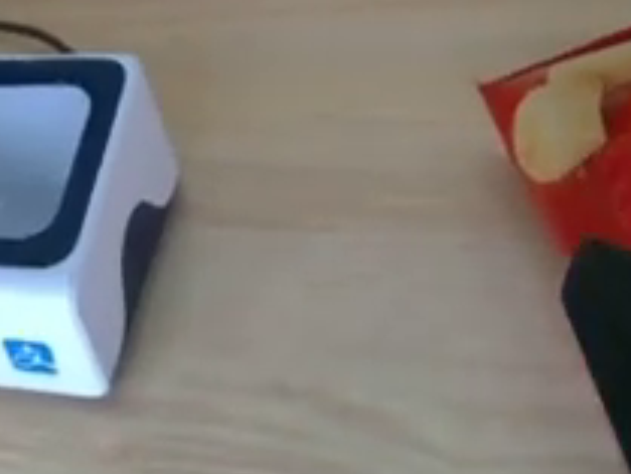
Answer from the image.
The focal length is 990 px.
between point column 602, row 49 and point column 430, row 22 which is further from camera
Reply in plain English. Of point column 602, row 49 and point column 430, row 22, the one sitting further away is point column 430, row 22.
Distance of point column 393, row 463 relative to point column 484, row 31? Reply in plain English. The vector from point column 484, row 31 to point column 393, row 463 has a length of 213 millimeters.
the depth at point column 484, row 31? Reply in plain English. Point column 484, row 31 is at a depth of 453 millimeters.
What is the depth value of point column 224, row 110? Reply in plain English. The z-distance from the camera to point column 224, row 110 is 434 millimeters.
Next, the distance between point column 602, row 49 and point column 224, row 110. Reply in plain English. Taking depth into account, point column 602, row 49 and point column 224, row 110 are 152 millimeters apart.
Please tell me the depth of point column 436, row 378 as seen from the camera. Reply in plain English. The picture puts point column 436, row 378 at a depth of 340 millimeters.
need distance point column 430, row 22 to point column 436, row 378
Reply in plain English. Measured in 3D, the distance from point column 430, row 22 to point column 436, row 378 is 187 millimeters.
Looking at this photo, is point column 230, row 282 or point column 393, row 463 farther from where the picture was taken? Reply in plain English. Out of point column 230, row 282 and point column 393, row 463, the one further from the camera is point column 230, row 282.
